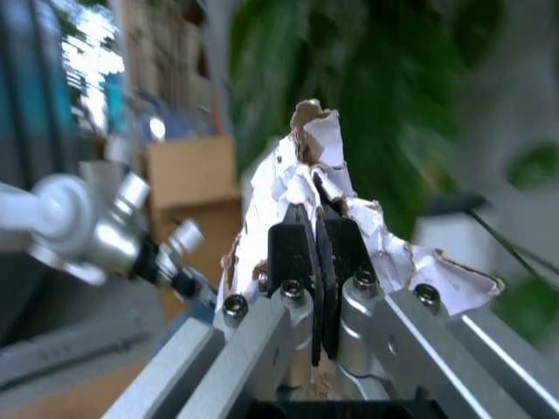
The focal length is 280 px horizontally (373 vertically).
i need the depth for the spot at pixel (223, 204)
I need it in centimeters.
99.9 centimetres
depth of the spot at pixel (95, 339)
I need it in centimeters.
99.2 centimetres
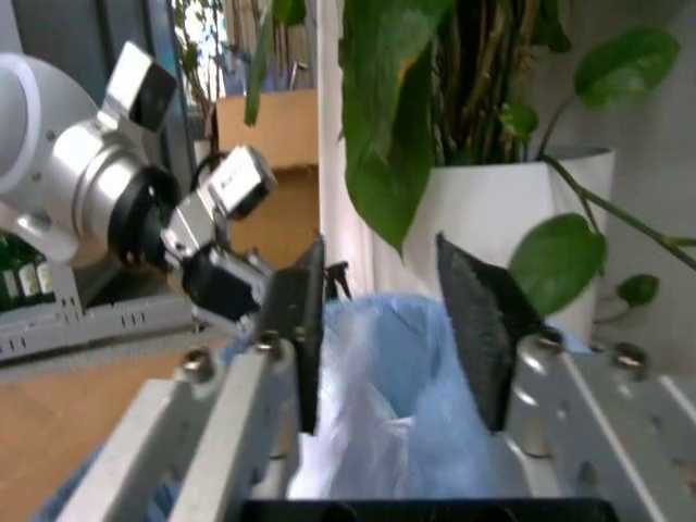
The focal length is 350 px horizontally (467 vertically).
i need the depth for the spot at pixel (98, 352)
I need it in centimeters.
115.7 centimetres
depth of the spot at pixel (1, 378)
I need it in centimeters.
108.6 centimetres
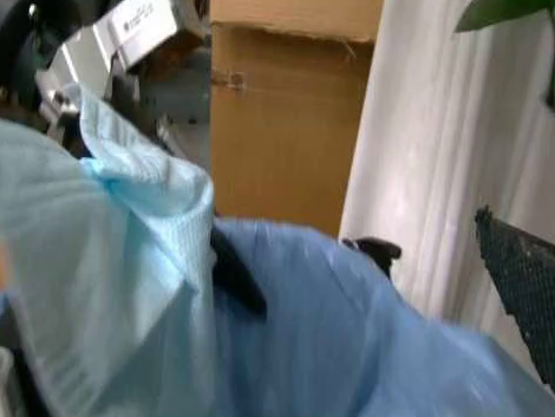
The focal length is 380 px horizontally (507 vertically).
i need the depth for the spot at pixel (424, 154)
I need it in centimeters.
58.4 centimetres
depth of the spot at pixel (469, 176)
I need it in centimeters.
54.5 centimetres
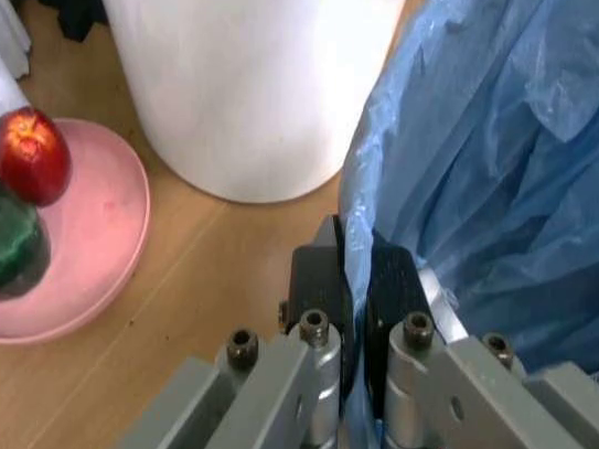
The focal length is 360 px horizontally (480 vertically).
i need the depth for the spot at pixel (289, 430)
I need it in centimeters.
7.5 centimetres
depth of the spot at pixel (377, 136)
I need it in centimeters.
11.1 centimetres
